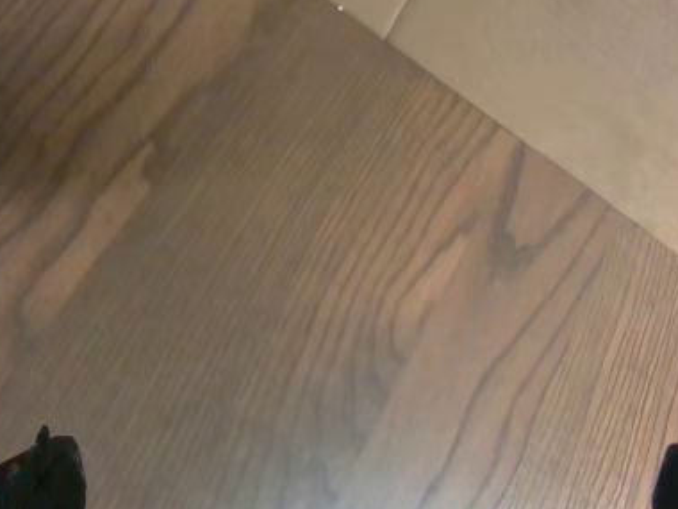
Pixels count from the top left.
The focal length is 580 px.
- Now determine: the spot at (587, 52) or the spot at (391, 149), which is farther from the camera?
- Looks like the spot at (391, 149).
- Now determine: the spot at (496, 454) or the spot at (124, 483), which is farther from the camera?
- Looks like the spot at (496, 454).
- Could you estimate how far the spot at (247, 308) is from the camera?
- It's roughly 0.333 m from the lens.
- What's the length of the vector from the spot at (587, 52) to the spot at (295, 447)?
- Just about 0.278 m.
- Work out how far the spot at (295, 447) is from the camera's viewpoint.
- 0.321 m.
